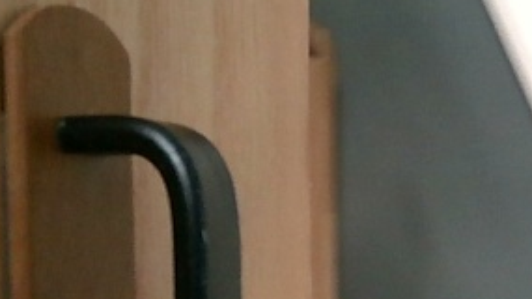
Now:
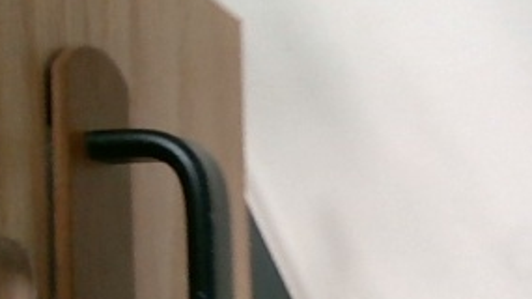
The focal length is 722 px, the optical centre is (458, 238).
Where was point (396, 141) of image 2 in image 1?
out of view
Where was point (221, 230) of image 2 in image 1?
moved
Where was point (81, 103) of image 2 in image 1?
moved
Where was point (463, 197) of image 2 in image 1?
out of view
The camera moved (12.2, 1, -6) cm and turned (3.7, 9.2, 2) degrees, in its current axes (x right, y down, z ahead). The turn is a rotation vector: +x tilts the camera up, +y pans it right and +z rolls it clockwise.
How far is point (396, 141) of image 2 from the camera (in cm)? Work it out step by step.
Match in image 1: out of view, so can't triangulate
Estimated depth ≈ 43.8 cm
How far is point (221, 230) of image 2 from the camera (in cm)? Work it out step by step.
Match in image 1: it moved, so can't triangulate
Estimated depth ≈ 16.6 cm
